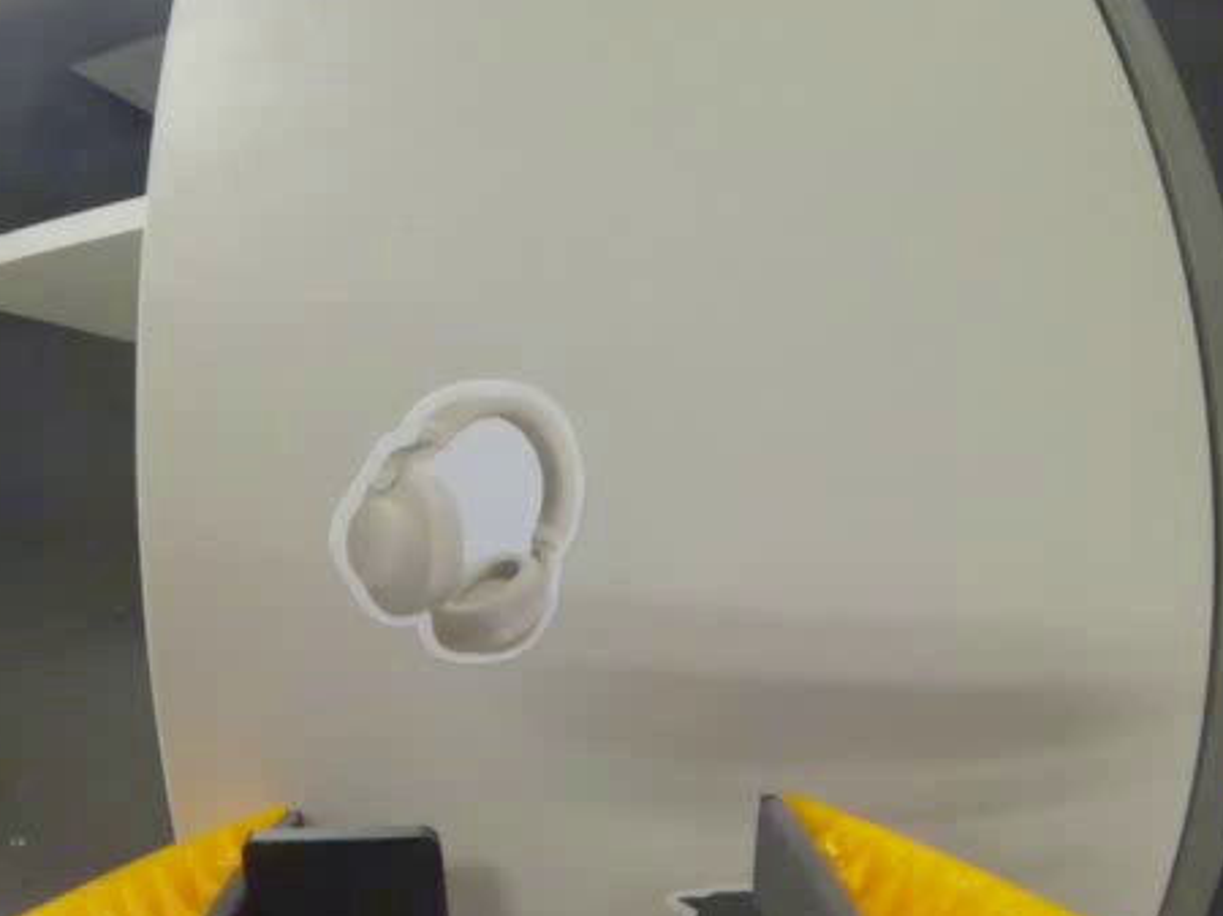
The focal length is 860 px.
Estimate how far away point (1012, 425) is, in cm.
17.7
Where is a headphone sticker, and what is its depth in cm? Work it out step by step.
Location: (455, 591)
Edges: (368, 452), (565, 569)
Apparent span = sqrt((565 - 368)**2 + (569 - 452)**2) = 229 px
Physical span ~ 4.7 cm
Distance from the camera = focal length * physical span / apparent span = 860 * 4.7 / 229 = 17.7 cm
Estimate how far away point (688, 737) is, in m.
0.165
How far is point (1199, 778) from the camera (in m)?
0.168
